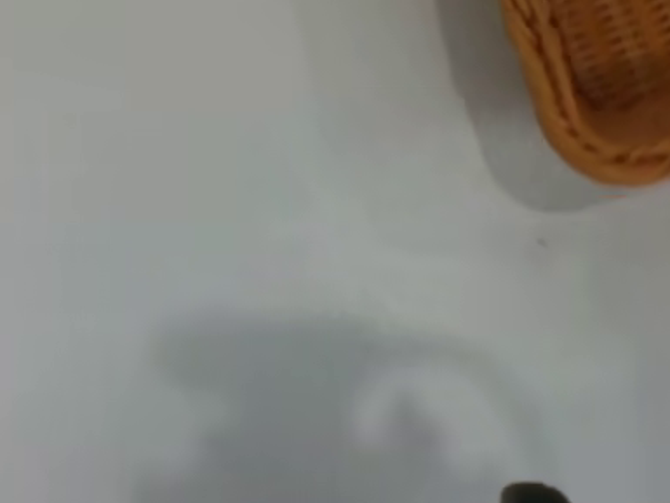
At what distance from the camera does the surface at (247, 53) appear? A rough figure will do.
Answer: 49 cm.
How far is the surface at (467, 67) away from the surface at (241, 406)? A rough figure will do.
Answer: 19 cm.
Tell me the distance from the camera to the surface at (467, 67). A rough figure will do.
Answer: 50 cm.
